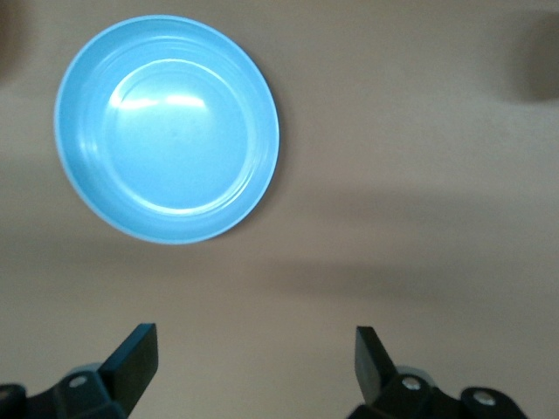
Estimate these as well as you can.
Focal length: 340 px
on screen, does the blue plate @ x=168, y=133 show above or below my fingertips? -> In the photo, the blue plate @ x=168, y=133 is above the fingertips.
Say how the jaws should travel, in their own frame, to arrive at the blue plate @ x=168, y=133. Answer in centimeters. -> The blue plate @ x=168, y=133 is 9.5 centimetres left, 11.4 centimetres up and 16.9 centimetres forward.
